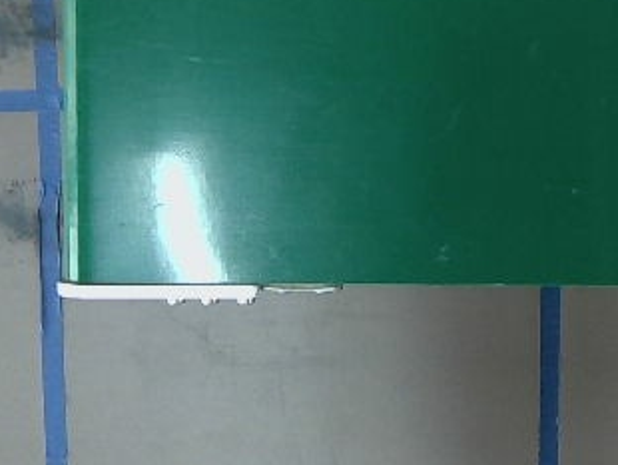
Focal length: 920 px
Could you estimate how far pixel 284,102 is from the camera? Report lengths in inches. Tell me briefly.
14.8 inches.
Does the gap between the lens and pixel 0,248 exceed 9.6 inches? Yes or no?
yes
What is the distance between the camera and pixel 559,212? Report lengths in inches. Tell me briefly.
Maybe 14.7 inches.
